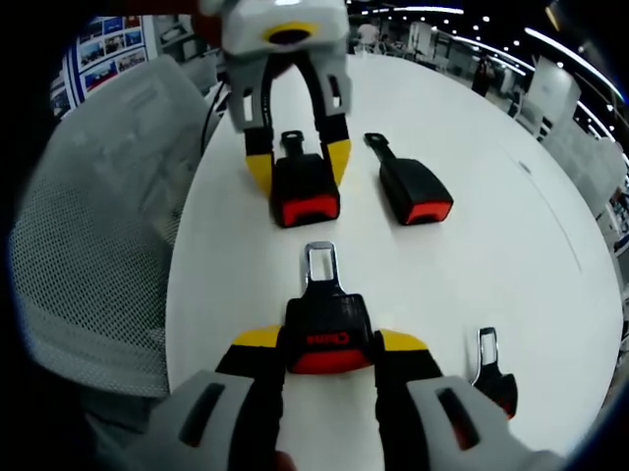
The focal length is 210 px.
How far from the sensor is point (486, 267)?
148 millimetres

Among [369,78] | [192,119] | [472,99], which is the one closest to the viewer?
[192,119]

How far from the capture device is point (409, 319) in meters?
0.130

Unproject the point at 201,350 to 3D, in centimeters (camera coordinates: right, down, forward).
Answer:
(-8.4, 7.8, 11.4)

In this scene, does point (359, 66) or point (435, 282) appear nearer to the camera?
point (435, 282)

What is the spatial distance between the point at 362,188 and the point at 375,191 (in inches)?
0.54

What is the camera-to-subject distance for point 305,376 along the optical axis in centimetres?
11.0

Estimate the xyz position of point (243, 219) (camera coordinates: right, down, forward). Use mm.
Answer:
(-70, -19, 176)

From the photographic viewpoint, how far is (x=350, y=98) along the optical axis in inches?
5.27

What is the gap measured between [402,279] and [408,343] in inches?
2.68

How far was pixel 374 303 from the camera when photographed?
0.449ft

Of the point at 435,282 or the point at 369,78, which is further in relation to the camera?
the point at 369,78

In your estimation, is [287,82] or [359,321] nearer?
[359,321]

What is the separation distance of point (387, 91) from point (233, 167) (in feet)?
1.402

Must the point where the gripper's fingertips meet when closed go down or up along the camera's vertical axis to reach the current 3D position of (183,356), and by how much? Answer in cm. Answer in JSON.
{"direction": "down", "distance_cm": 2.4}

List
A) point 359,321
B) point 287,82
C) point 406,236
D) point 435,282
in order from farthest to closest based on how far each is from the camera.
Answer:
point 287,82 > point 406,236 > point 435,282 > point 359,321

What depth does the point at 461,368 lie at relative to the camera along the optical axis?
0.344ft

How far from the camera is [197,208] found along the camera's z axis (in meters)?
0.185

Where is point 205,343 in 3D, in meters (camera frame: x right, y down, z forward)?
(-0.082, 0.073, 0.118)

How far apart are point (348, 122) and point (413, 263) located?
239mm

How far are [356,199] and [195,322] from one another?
172mm

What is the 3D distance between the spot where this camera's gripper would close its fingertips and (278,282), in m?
0.051

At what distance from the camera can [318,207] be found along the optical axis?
0.516 ft

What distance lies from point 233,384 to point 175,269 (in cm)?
13.7

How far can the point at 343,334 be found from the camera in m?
0.103

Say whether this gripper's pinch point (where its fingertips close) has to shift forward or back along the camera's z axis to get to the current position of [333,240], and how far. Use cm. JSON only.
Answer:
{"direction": "forward", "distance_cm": 3.9}

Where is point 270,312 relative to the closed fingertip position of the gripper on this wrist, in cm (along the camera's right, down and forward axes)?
(-3.8, -1.2, 0.8)
